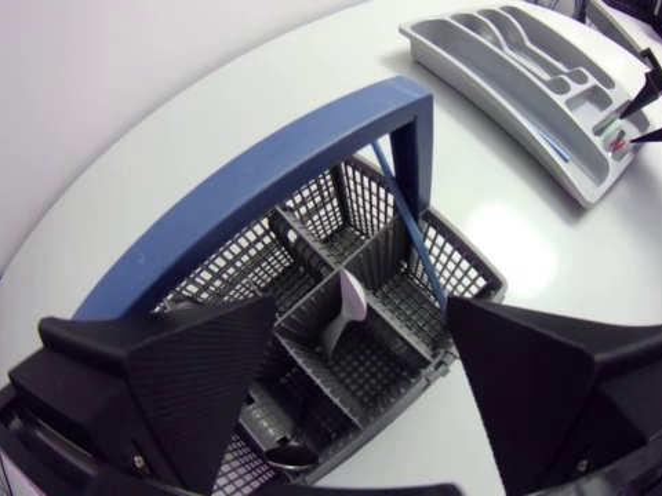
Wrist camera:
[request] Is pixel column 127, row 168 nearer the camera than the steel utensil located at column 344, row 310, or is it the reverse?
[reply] The steel utensil located at column 344, row 310.
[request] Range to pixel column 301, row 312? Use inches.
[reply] 6.7 in.
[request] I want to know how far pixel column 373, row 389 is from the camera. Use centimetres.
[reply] 24.0 cm.
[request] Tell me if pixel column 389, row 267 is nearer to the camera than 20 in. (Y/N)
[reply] Y.
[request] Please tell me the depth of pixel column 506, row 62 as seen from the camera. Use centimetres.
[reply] 31.7 cm.
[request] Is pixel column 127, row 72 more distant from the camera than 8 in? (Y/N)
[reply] Y.
